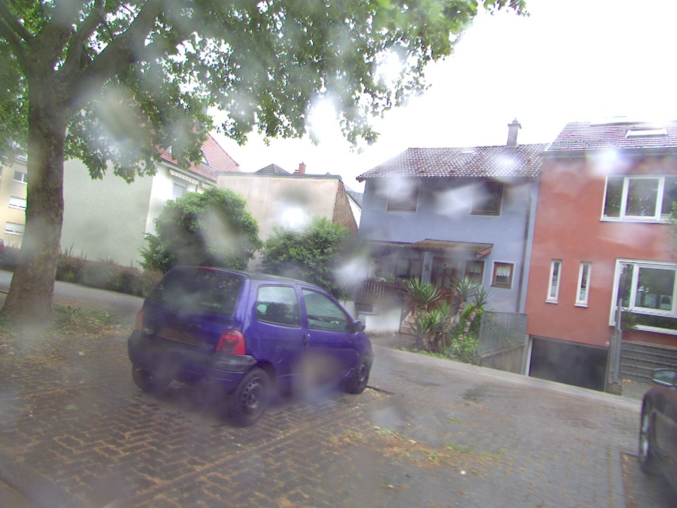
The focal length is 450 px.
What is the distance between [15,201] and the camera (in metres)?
49.5

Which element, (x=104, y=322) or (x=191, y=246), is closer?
(x=104, y=322)

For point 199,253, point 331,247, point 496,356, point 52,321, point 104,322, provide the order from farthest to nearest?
point 199,253 > point 331,247 > point 496,356 > point 104,322 > point 52,321

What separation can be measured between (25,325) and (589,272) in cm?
1545

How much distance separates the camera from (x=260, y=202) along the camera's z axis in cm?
2284

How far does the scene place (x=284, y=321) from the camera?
16.4 ft

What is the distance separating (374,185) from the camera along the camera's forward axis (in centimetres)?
1952

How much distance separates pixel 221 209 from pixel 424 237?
7964 mm

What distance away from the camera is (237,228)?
1787 centimetres

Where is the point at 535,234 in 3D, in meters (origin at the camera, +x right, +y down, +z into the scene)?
(6.90, -0.64, 15.96)

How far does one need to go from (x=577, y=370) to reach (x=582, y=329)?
138 cm

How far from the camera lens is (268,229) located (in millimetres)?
22469

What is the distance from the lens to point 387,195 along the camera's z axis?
62.9 feet

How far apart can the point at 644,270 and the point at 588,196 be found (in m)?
2.86

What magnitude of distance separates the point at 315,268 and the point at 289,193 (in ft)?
20.1

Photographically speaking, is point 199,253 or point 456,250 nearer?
point 456,250

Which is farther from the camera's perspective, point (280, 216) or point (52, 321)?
point (280, 216)

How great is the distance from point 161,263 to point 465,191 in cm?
1431

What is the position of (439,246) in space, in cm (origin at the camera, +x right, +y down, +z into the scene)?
(360, -26, 1617)

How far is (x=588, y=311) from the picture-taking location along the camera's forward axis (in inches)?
581

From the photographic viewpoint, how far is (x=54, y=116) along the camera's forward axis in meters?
7.72

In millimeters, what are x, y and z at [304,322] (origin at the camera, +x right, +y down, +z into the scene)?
(-383, 735, 5028)

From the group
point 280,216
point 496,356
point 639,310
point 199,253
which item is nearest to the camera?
point 496,356
